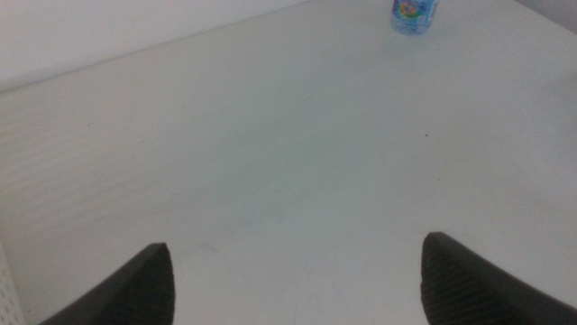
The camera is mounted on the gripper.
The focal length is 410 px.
Please say if the dustbin at (x=5, y=293) is on the left or right of the tool.
=> Left
Question for the scene: gripper goes 300 millimetres ahead in its facing direction — is the dustbin at (x=5, y=293) still beyond it? Answer yes or no.
=> No
From the end effector's own viewpoint, up or down to point at the dustbin at (x=5, y=293)?
=> Down
